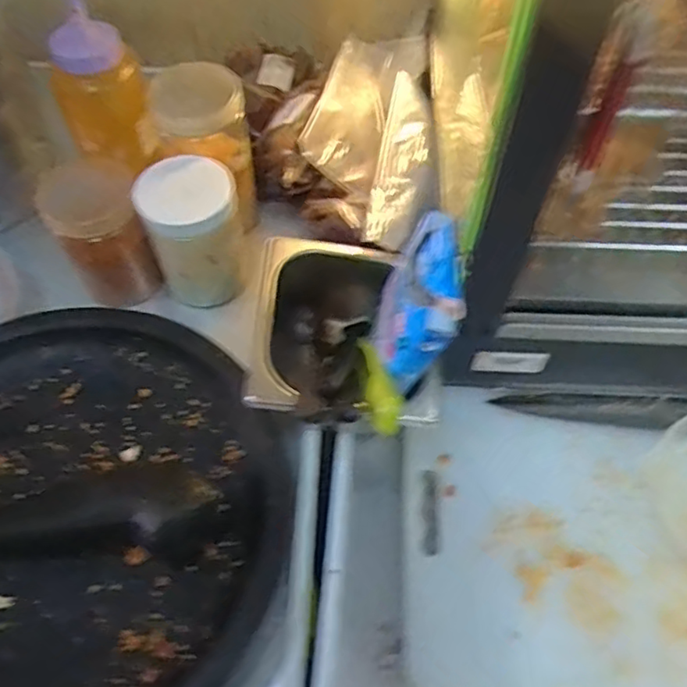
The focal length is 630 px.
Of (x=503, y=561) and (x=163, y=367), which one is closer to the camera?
(x=503, y=561)

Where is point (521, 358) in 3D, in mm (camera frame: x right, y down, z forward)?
(159, 14, 558)

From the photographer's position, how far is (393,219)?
0.608 meters

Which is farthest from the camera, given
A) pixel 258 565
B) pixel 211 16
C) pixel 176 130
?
pixel 211 16

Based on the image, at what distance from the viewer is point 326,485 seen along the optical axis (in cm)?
58.1

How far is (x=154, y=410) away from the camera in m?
0.569

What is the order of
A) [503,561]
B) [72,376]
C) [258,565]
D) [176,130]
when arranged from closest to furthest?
[258,565], [503,561], [72,376], [176,130]

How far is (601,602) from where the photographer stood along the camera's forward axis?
1.645 ft

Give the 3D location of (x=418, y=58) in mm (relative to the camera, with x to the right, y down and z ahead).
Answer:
(88, -334, 731)

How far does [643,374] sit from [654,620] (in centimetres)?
22.9

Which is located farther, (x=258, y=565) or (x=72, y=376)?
(x=72, y=376)

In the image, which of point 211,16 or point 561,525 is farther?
point 211,16

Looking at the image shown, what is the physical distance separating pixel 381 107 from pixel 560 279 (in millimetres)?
308

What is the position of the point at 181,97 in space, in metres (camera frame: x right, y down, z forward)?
(-0.165, -0.250, 0.637)

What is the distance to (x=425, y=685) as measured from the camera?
0.480m

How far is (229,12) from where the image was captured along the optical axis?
1052 mm

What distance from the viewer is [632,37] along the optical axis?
313 millimetres

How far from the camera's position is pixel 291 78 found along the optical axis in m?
0.807

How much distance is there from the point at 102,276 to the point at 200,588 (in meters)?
0.337

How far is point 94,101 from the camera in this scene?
0.593 meters

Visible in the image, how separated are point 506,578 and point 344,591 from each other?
0.135 m

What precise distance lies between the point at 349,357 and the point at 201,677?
27.4 cm

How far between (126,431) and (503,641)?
36.4cm
